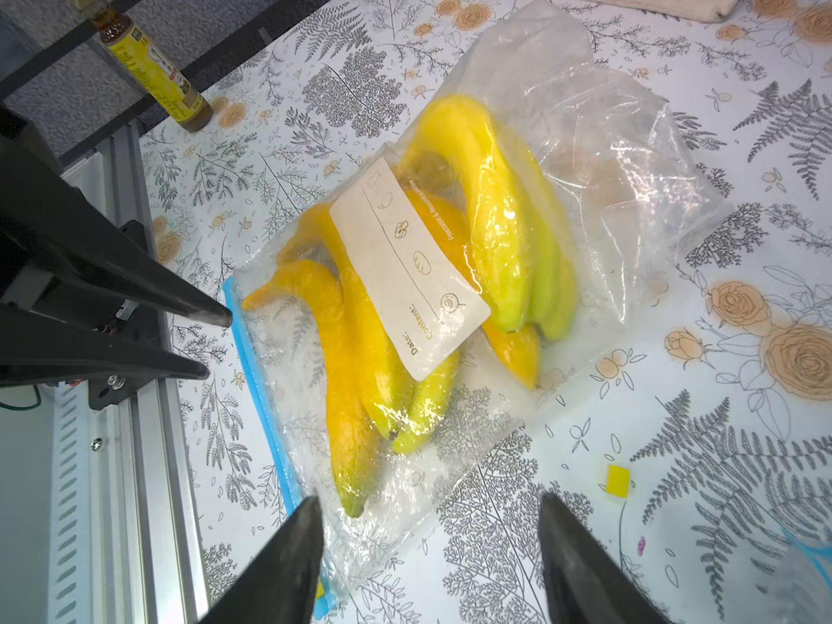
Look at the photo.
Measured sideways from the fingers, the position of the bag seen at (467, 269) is 0.02 m to the right.
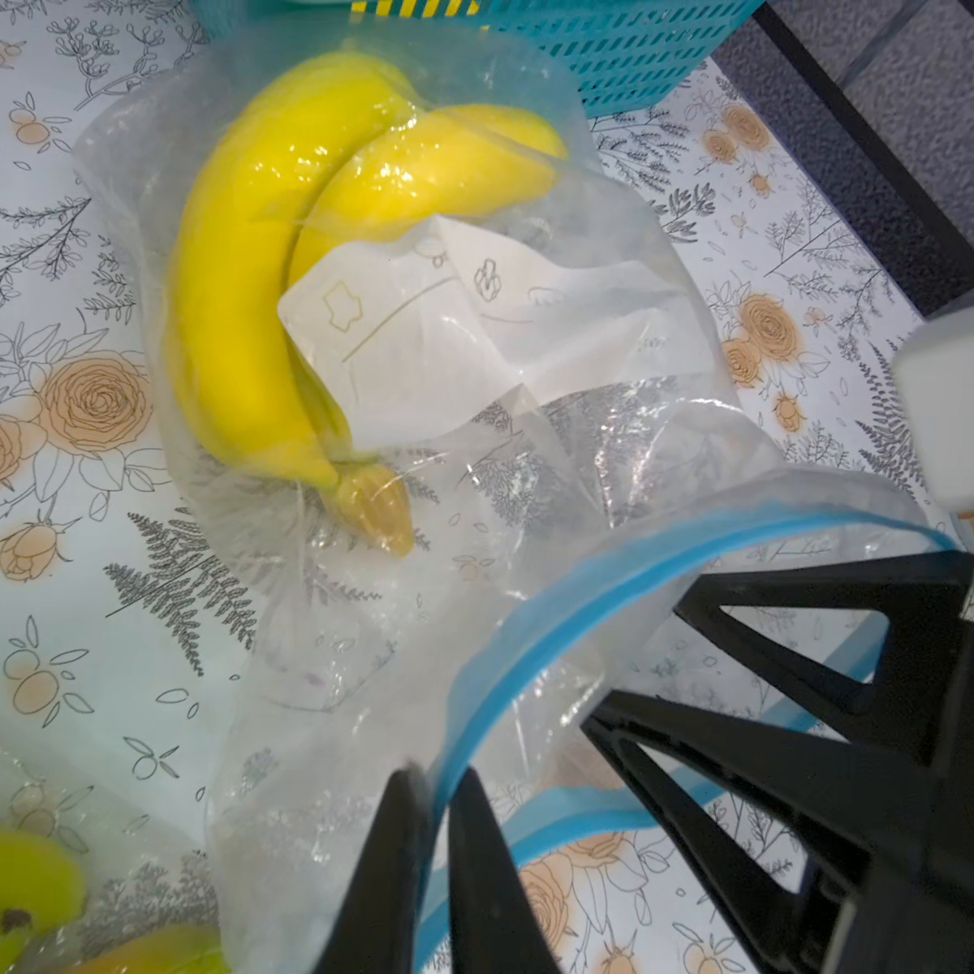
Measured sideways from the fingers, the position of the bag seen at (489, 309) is 0.02 m to the right.
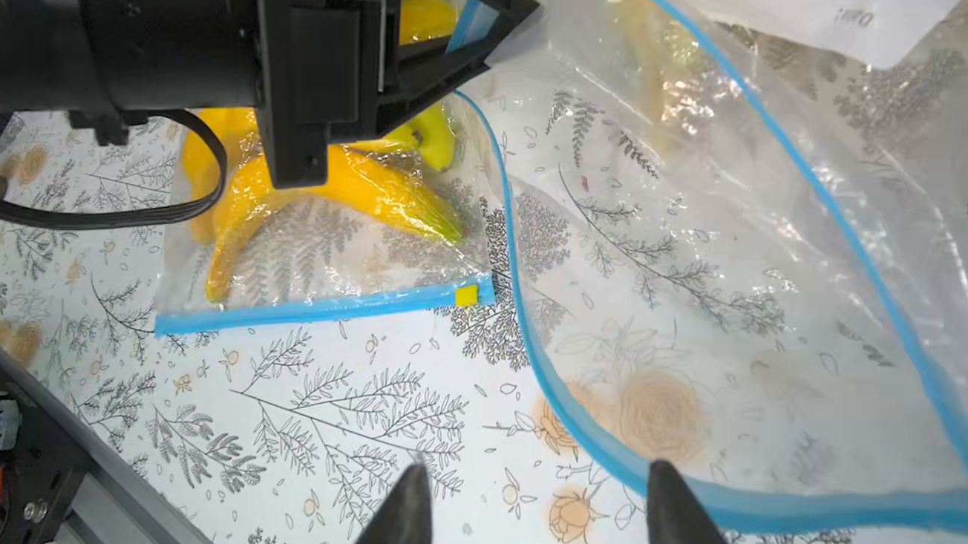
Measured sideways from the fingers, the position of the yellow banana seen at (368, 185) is 0.09 m to the left.
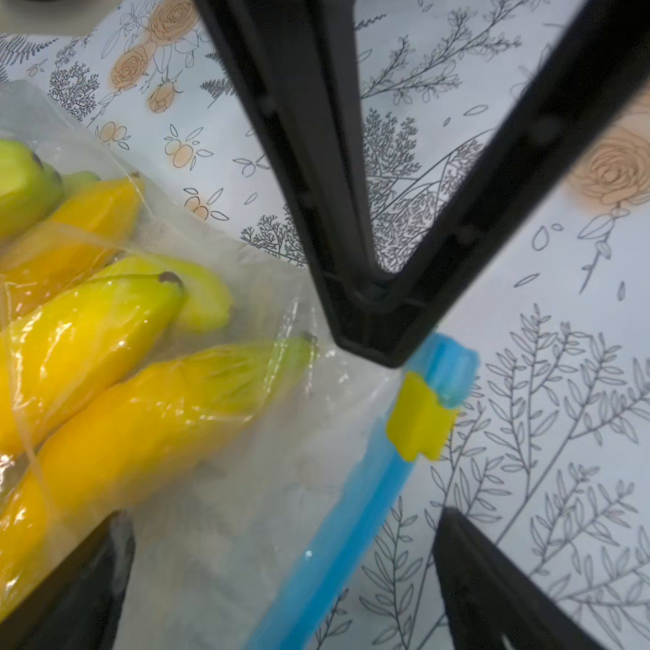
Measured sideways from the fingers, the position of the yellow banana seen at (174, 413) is 0.03 m to the left.
